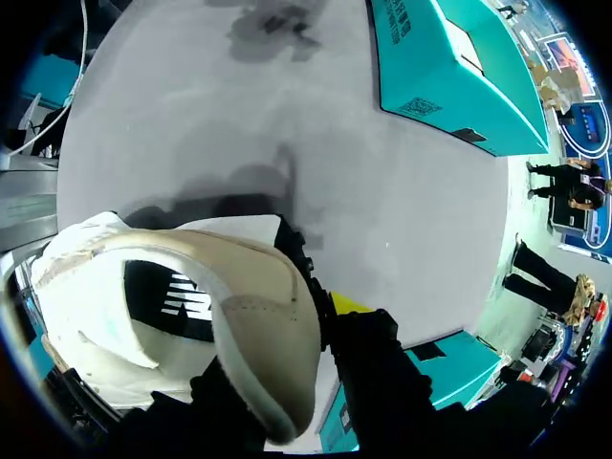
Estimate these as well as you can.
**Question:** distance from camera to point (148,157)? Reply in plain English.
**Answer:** Looks like 19.1 cm.

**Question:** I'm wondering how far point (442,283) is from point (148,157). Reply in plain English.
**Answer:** My estimate is 48.2 cm.

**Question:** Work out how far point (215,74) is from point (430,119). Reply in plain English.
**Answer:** Estimated: 29.1 cm.

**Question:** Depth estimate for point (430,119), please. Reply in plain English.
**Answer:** About 21.6 cm from the camera.

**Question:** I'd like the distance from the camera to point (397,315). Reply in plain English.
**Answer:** Roughly 27.5 cm.

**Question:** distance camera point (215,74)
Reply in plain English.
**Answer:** Depth: 18.9 cm.

